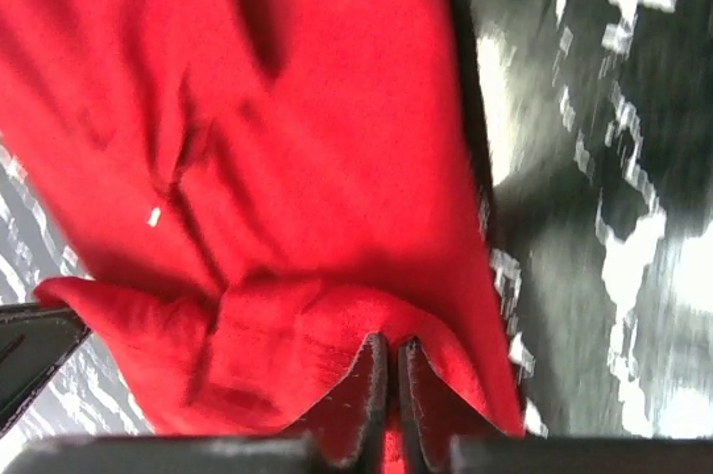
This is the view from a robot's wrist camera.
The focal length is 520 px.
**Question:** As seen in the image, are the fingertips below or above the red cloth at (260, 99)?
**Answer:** Below.

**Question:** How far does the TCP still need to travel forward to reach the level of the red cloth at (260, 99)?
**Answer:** Roughly 6.7 cm.

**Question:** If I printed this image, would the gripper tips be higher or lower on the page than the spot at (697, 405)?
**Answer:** Higher.

